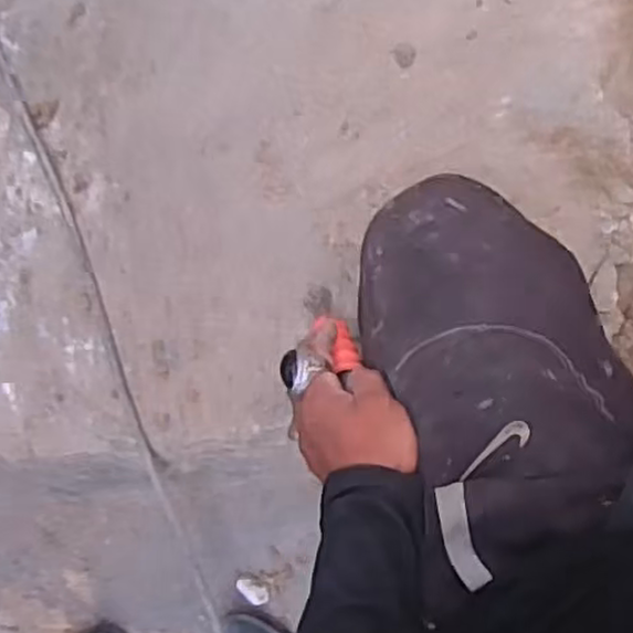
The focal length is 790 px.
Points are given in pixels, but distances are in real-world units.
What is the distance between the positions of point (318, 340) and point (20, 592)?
0.555m

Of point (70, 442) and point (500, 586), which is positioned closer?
point (500, 586)

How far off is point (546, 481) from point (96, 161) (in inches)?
21.11

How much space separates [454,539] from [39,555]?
0.617 meters

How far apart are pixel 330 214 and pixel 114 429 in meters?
0.288

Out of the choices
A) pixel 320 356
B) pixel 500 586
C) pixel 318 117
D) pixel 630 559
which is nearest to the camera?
pixel 630 559

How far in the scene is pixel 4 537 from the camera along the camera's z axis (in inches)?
36.98

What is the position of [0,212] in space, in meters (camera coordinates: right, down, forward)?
(-0.285, -0.088, 0.820)

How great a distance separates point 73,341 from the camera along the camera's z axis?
0.795 metres

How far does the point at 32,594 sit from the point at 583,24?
0.813 metres

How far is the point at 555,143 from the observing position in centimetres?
68.9

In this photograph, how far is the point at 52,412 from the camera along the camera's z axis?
79.6 centimetres

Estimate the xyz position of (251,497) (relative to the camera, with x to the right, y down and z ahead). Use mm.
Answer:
(-68, 195, 847)

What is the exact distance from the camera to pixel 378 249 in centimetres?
61.0

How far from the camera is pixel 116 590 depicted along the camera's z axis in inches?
35.09

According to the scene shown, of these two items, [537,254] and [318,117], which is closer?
[537,254]

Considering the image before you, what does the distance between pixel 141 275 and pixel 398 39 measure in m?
0.313

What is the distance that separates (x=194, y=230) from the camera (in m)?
0.786

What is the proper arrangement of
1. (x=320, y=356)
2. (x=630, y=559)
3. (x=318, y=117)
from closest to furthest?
(x=630, y=559) → (x=320, y=356) → (x=318, y=117)

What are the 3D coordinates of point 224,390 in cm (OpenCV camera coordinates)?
(-8.3, 7.3, 76.7)

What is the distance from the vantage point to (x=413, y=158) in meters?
0.732

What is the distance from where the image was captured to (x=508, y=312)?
1.825 feet

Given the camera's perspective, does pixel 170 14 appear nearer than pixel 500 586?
No
